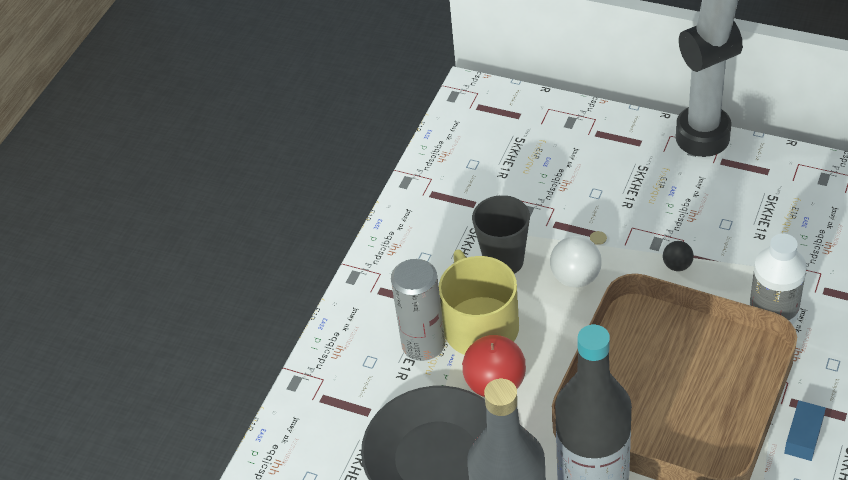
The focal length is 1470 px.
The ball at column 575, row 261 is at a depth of 1.76m.
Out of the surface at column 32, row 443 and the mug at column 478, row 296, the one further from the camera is the surface at column 32, row 443.
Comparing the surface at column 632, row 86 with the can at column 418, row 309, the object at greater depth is the surface at column 632, row 86.
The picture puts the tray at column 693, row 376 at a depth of 1.70m.
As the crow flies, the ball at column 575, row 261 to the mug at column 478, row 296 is 0.13m.
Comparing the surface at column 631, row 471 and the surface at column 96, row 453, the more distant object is the surface at column 96, row 453.
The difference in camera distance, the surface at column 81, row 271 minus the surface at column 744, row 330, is 1.05m.
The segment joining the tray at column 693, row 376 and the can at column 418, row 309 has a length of 0.33m.
